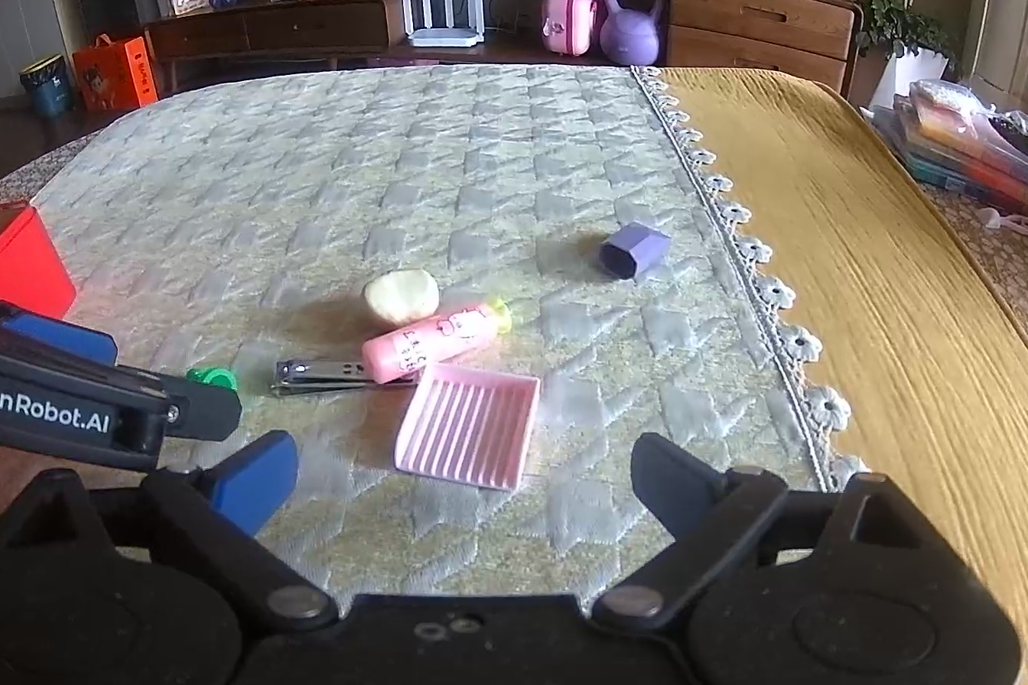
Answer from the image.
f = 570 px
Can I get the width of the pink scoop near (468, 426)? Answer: Approximately 4.4 cm.
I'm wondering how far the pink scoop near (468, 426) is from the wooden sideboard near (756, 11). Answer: 147.8 cm or so.
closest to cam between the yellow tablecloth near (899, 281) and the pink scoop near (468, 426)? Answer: Going with the pink scoop.
